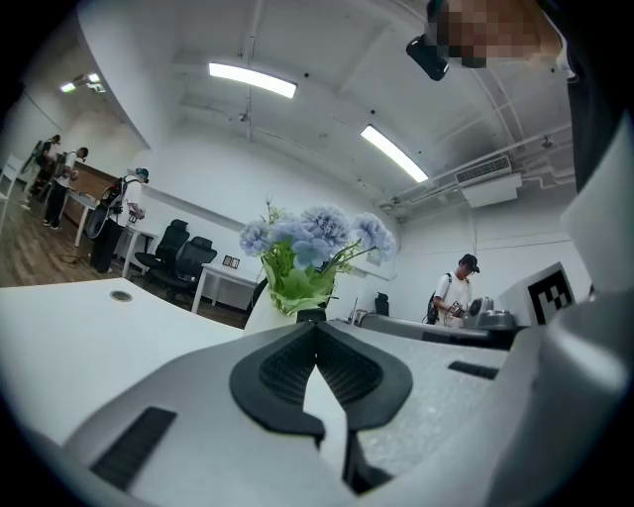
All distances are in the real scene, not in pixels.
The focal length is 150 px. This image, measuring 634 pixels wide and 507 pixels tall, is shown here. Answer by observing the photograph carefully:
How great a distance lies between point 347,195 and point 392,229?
1457 millimetres

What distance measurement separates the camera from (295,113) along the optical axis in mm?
1886

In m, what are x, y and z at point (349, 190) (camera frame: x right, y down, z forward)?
(0.715, -1.322, 3.056)

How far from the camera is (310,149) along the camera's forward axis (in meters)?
2.537

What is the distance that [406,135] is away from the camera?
5.749 feet

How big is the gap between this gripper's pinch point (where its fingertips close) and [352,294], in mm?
3114

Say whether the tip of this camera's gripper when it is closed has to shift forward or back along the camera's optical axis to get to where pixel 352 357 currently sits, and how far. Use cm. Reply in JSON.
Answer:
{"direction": "back", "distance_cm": 3.3}

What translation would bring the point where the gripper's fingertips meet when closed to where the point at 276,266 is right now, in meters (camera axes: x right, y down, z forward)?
(-0.049, -0.038, 0.042)

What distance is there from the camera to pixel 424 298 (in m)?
2.437

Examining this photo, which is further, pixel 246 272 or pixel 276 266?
pixel 246 272

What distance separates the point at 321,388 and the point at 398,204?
3464mm

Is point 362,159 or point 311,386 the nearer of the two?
point 311,386

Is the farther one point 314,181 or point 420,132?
point 314,181

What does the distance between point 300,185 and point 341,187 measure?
88.1 cm

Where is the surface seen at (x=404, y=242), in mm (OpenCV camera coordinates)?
(2147, -235, 3317)

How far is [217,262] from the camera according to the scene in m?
2.097

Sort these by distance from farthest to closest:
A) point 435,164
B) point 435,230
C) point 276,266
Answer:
1. point 435,230
2. point 435,164
3. point 276,266

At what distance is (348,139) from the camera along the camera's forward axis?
215.2cm

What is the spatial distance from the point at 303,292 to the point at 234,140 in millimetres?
3412

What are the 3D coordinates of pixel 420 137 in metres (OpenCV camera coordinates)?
(1.601, -1.762, 1.680)

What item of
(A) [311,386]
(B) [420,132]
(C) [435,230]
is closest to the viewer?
(A) [311,386]

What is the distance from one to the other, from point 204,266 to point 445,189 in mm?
3935

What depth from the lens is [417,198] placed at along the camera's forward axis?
261.6cm

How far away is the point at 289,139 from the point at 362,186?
171.8 centimetres

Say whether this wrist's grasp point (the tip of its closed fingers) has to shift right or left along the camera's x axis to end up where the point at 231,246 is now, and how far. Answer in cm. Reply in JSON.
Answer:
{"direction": "left", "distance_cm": 141.9}

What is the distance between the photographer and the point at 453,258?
217.3cm

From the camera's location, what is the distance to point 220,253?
2235 millimetres
